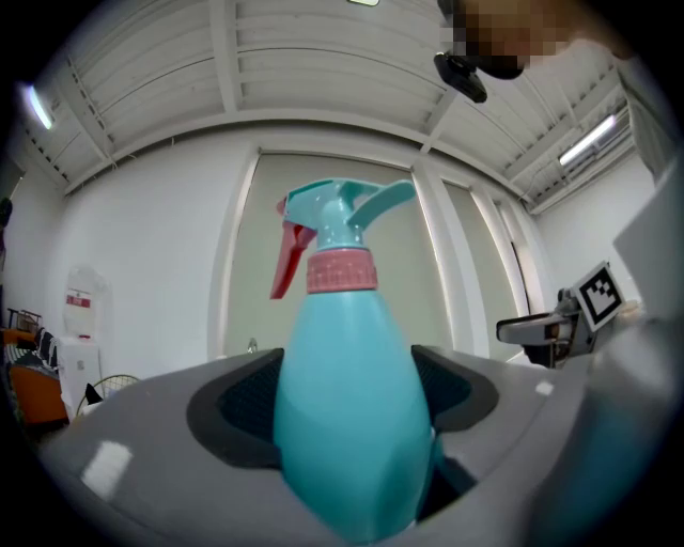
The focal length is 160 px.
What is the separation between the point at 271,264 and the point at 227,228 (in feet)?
1.149

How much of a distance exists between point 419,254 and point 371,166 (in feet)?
3.225

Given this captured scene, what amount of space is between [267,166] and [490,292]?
7.654ft

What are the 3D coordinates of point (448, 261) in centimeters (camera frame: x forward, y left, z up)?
(111.8, -79.7, 8.1)

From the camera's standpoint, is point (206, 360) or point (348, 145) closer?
point (206, 360)

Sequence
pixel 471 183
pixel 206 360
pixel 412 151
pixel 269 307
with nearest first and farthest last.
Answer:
1. pixel 206 360
2. pixel 269 307
3. pixel 412 151
4. pixel 471 183

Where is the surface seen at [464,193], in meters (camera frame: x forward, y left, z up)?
(1.649, -1.510, 0.986)

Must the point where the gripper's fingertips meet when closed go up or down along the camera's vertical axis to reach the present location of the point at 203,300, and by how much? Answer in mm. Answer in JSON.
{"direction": "down", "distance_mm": 86}

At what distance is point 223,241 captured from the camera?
78.6 cm

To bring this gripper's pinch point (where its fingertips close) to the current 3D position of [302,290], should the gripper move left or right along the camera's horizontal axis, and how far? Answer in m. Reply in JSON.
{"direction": "left", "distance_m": 0.250}

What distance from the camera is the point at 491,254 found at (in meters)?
1.407

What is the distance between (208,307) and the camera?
626 millimetres

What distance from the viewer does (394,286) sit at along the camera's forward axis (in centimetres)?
104.1

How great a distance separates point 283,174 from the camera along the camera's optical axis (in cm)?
115.3

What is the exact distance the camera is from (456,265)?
105.2 cm

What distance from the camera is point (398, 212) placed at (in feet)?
4.154

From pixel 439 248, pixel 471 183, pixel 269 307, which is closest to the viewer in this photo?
pixel 269 307

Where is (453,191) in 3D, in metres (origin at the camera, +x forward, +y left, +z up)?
(1.578, -1.283, 0.945)

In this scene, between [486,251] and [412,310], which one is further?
[486,251]

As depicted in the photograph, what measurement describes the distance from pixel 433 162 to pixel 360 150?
801 millimetres

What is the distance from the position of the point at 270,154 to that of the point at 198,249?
109.1 cm

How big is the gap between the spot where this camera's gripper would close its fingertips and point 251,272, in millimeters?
946

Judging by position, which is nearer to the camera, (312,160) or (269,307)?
(269,307)

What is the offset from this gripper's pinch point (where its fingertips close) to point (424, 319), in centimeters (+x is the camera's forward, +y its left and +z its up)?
(90.3, -53.8, -27.8)

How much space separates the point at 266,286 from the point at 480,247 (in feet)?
6.476

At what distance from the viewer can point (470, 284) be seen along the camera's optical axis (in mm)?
1009

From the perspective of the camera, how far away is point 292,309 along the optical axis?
863mm
